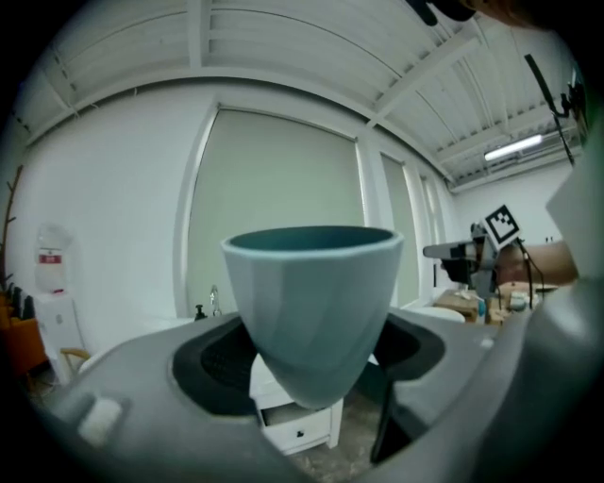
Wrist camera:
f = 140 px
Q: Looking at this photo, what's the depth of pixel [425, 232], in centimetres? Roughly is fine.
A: roughly 186cm
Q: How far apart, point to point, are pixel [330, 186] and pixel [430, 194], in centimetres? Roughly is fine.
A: roughly 262cm
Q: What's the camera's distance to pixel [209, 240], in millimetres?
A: roughly 926mm
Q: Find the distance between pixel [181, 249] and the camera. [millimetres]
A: roughly 816mm
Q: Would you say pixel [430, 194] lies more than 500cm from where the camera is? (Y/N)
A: N
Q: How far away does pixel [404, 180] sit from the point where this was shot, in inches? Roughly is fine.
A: roughly 81in
